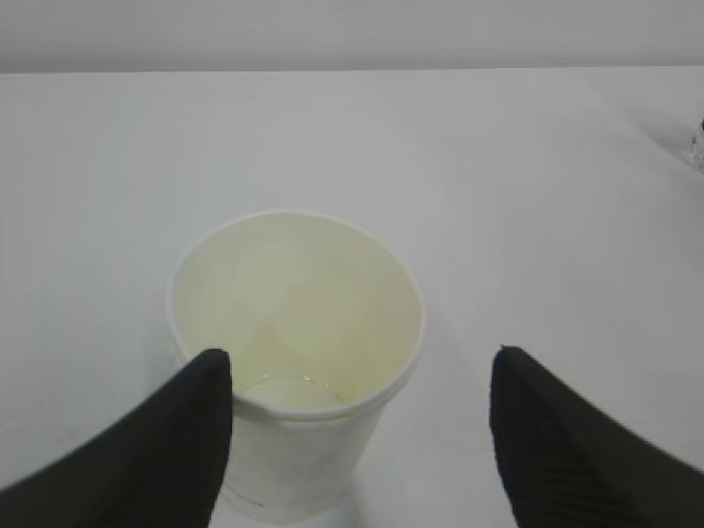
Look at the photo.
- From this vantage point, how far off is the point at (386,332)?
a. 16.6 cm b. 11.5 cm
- a
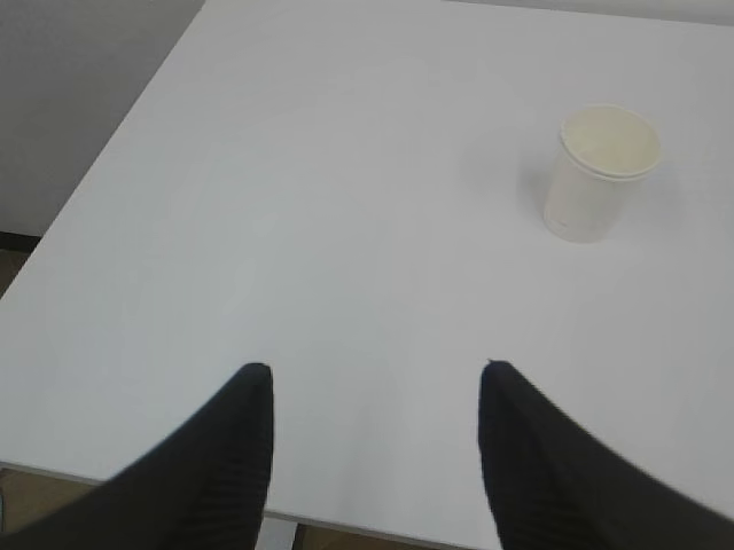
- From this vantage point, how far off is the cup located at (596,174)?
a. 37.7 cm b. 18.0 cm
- a
